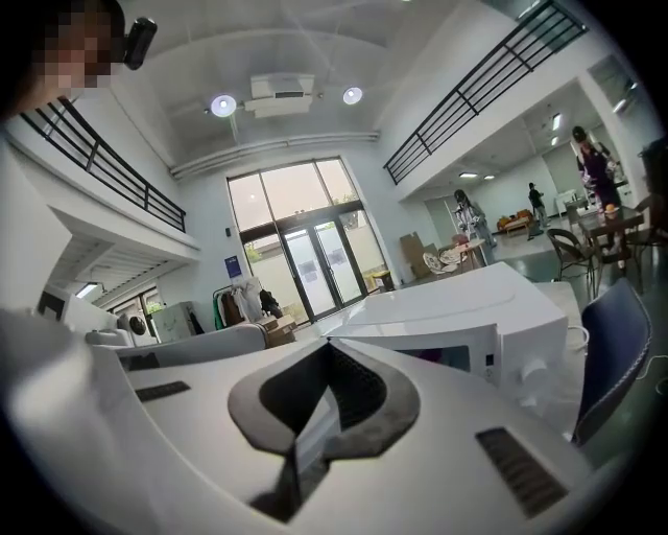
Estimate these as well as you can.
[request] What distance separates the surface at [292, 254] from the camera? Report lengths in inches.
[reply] 148.6 inches, roughly.
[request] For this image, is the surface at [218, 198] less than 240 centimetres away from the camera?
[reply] No.
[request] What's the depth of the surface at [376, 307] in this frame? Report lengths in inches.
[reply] Its depth is about 16.3 inches.
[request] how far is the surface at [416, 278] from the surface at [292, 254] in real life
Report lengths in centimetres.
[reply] It's about 336.4 centimetres.
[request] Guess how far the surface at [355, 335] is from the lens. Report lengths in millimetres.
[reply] 295 millimetres.
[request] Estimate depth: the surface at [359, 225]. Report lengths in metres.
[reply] It's about 4.299 metres away.
